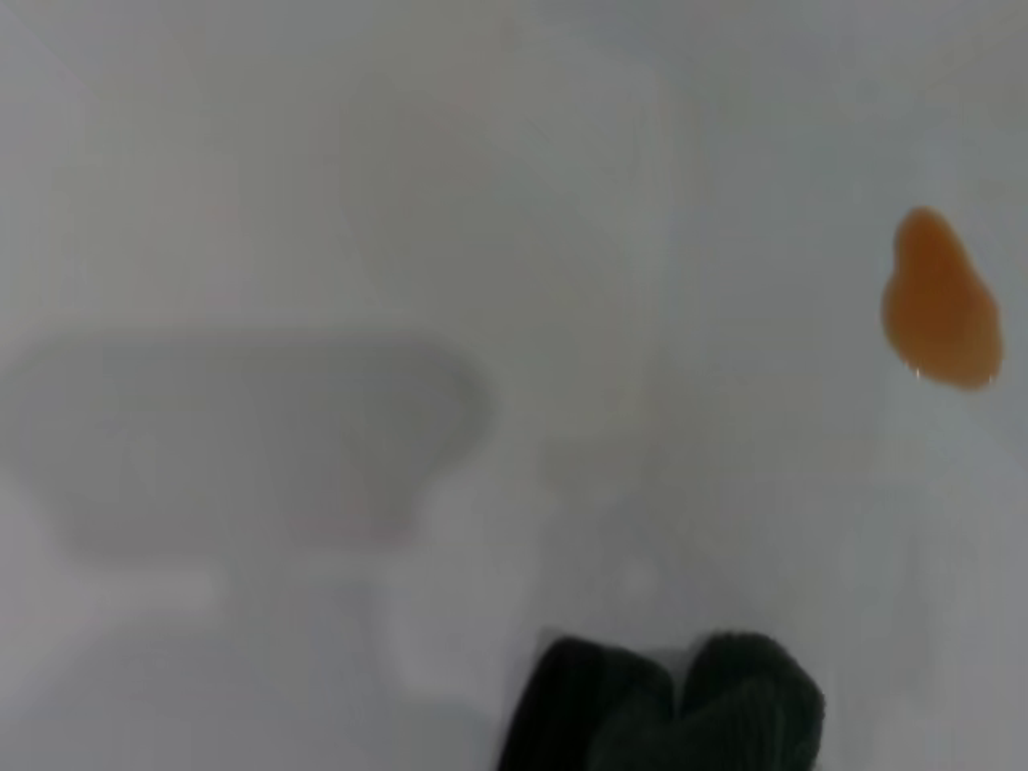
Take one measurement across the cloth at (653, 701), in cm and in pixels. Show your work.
Real span ≈ 7.0 cm
Edge pixels: (519, 701), (824, 701)
Apparent span = 824 − 519 = 305 px
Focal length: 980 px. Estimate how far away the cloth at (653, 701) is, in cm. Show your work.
Depth = focal length × real span ÷ apparent span = 980 × 7.0 ÷ 305 = 22.5 cm
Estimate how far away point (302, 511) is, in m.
0.221
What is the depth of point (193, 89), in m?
0.240
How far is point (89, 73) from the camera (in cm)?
23.7
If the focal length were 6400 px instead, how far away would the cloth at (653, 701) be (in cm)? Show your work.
Depth = focal length × real span ÷ apparent span = 6400 × 7.0 ÷ 305 = 146.9 cm
